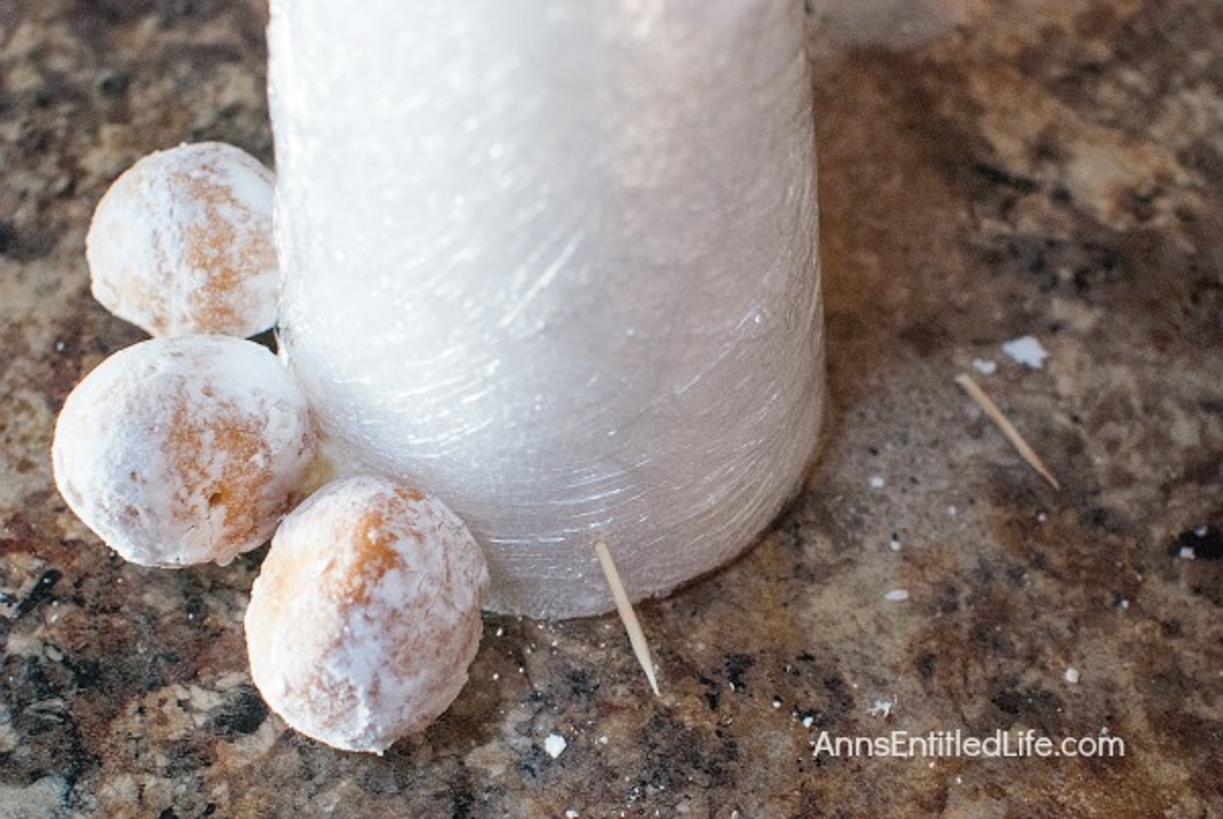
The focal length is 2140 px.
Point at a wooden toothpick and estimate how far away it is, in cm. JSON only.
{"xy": [626, 614], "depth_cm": 34.2}
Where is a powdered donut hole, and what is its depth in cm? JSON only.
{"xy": [365, 614], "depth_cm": 31.5}
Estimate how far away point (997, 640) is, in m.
0.357
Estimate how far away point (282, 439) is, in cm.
33.5
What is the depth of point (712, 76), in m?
0.307
